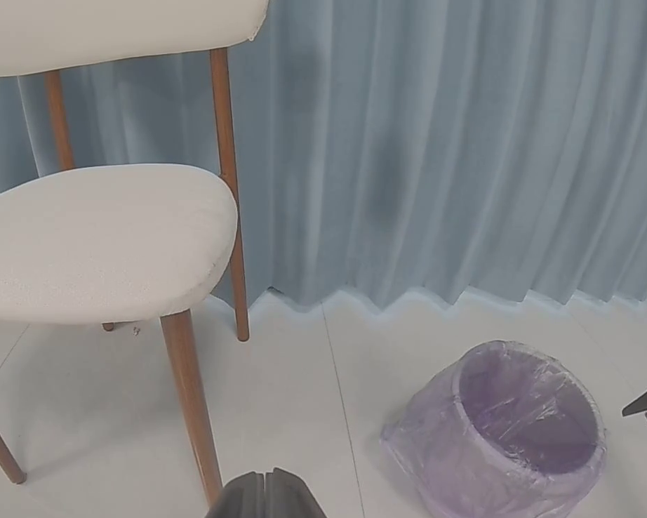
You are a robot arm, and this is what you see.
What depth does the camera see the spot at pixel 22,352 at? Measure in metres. I'd say 0.670 metres.
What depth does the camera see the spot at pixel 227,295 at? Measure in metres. I'd say 0.857 metres.
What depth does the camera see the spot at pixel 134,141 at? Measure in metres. I'd say 0.637 metres.
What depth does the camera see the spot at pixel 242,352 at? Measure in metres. I'd say 0.791 metres.
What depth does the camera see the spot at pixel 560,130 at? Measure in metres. I'd say 0.801 metres.
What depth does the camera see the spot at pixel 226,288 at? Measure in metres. I'd say 0.852 metres.
